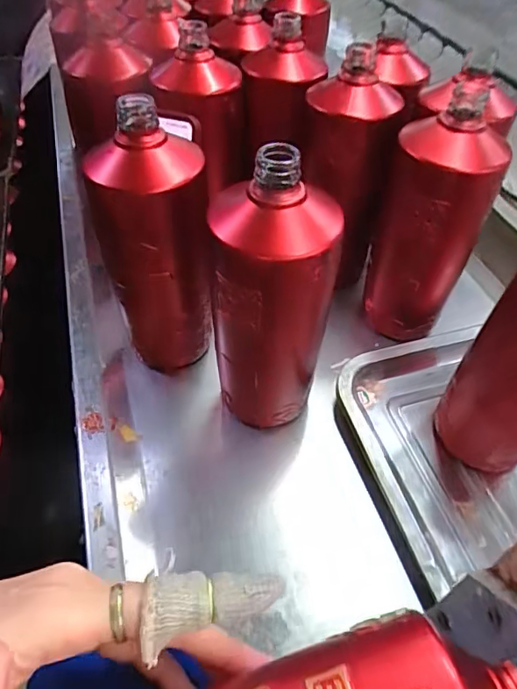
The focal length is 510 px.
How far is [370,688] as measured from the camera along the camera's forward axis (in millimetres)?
192

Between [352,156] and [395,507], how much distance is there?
28.3 cm

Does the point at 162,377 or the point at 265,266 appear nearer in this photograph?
the point at 265,266

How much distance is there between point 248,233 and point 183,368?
195mm

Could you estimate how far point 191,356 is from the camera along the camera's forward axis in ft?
1.44

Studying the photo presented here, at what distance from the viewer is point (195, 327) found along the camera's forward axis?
41.5 centimetres

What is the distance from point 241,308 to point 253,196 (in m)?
0.07

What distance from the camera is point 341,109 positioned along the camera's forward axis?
42.0 cm

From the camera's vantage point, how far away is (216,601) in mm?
199

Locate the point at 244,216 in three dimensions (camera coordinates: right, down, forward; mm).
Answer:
(-8, -73, 294)

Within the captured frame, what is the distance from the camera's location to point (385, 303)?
470 mm

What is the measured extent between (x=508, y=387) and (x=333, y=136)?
244 millimetres

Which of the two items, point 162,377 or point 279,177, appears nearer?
point 279,177

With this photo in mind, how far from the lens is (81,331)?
0.48 meters

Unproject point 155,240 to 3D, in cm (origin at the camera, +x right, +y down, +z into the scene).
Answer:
(-6.8, -6.9, 34.0)

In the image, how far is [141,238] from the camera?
33.8 centimetres

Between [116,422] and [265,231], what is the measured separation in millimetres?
211

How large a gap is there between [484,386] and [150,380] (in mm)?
273

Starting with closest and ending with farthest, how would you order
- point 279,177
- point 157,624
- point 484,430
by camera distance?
point 157,624
point 279,177
point 484,430

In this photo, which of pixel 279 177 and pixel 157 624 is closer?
pixel 157 624

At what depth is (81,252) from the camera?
0.55 meters

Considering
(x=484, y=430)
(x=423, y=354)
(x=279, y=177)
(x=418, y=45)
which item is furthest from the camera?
(x=418, y=45)

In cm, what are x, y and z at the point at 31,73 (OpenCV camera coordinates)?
(-43.8, -52.3, 99.1)
